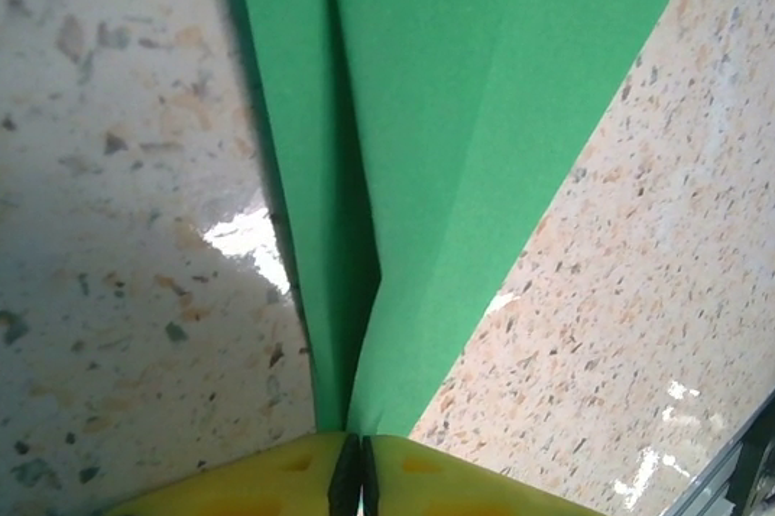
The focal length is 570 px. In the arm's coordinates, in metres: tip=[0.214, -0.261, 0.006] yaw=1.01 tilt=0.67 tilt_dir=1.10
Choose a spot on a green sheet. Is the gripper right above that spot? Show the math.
Green sheet: pixel (498, 26)
Spot straight below the gripper: (353, 460)
Error right in the picture ≈ 0.030 m
Error up in the picture ≈ 0.066 m
Picture right, in the arm's axes = (cos(yaw), sin(yaw)) = (cos(1.01), sin(1.01)) = (0.532, 0.847)
Picture up, in the arm's axes = (-sin(yaw), cos(yaw)) = (-0.847, 0.532)
Move = error right · picture right + error up · picture up = 0.030 · (0.532, 0.847) + 0.066 · (-0.847, 0.532) = (-0.040, 0.061) m
Goal = tip + move = (0.214, -0.261) + (-0.040, 0.061) = (0.174, -0.200) m
Length of the move = √((-0.040)² + 0.061²) = 0.073 m
Lined up (within 0.02 m)? 0.073 ≥ 0.02, so no
